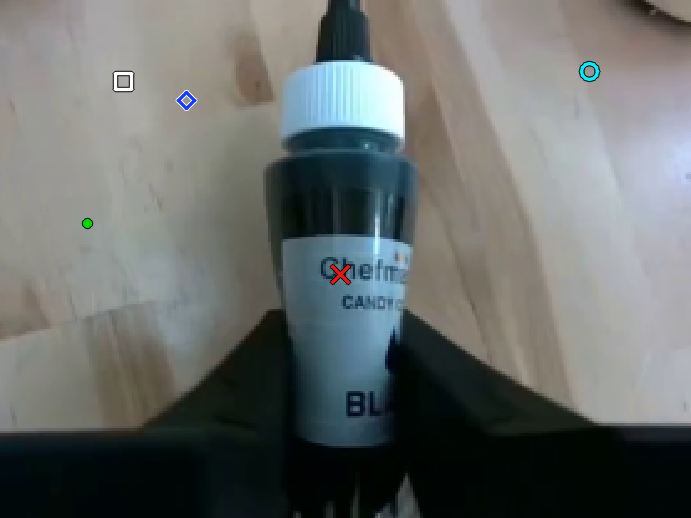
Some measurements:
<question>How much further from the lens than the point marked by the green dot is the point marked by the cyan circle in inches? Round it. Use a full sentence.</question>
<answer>The additional distance from the camera to the point marked by the cyan circle, beyond the point marked by the green dot, is 1in.</answer>
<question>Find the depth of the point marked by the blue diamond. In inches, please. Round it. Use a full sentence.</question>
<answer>The scene depth at the point marked by the blue diamond is 5in.</answer>
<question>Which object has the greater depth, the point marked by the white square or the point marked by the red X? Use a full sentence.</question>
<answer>Out of the point marked by the white square and the point marked by the red X, the one further from the camera is the point marked by the white square.</answer>
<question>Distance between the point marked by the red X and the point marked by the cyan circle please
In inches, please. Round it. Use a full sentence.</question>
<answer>The actual distance between the point marked by the red X and the point marked by the cyan circle is close to 4in.</answer>
